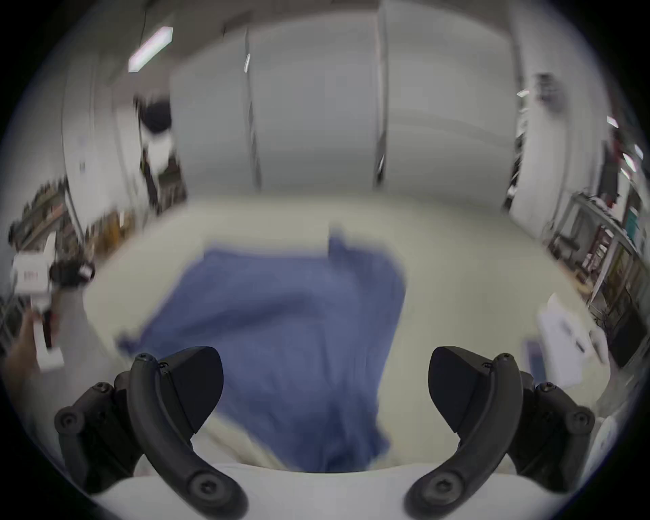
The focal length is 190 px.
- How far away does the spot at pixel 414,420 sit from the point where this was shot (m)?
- The spot at pixel 414,420 sits about 0.198 meters away.
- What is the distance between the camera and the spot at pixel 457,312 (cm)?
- It's about 34.6 centimeters away.
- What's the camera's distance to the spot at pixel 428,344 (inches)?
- Around 11.9 inches.
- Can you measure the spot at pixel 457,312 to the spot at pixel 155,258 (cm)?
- approx 112.3 centimeters
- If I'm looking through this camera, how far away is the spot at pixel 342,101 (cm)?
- I'd estimate 100.9 centimeters.
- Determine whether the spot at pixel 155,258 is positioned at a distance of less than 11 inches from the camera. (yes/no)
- no
